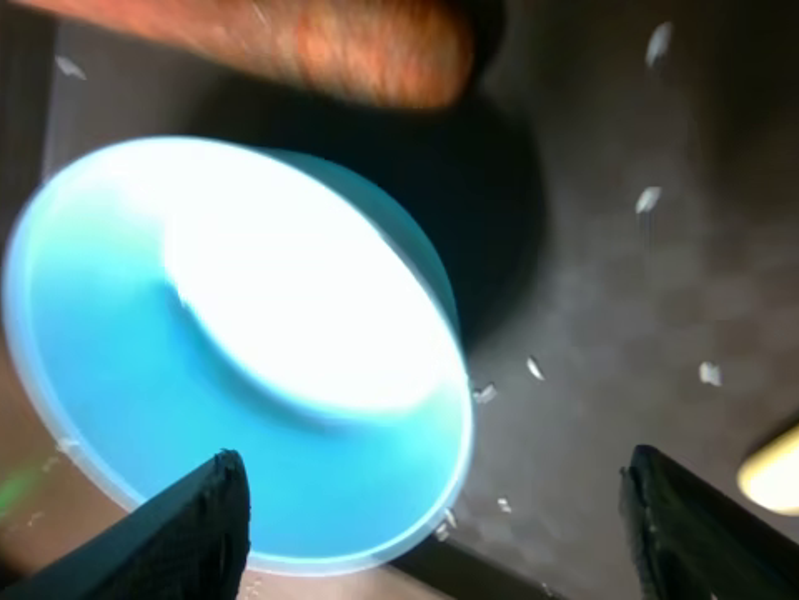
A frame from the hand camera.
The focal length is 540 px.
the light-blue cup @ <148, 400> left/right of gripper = left
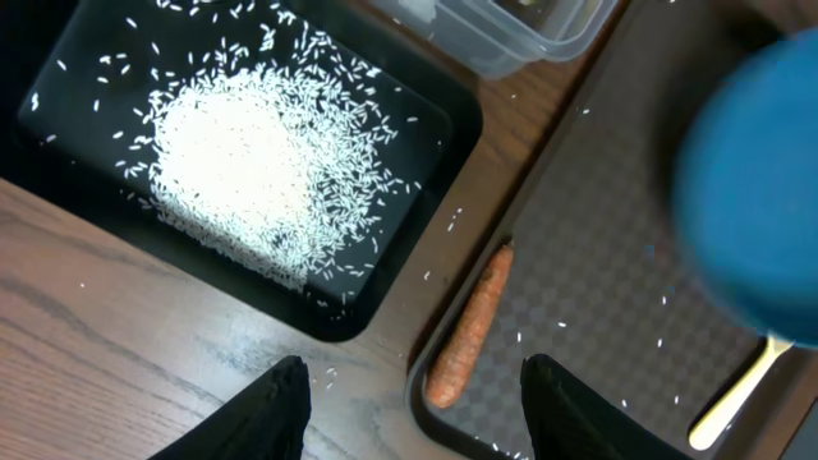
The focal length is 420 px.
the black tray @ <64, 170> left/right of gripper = left
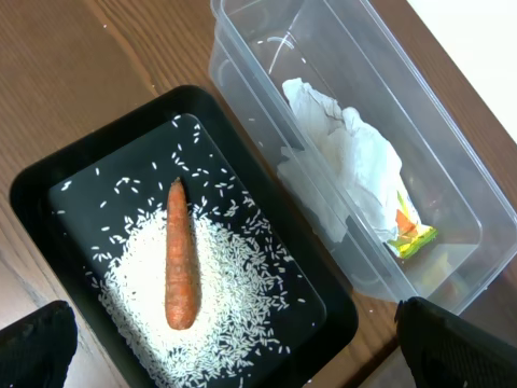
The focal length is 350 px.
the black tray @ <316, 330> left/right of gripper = right
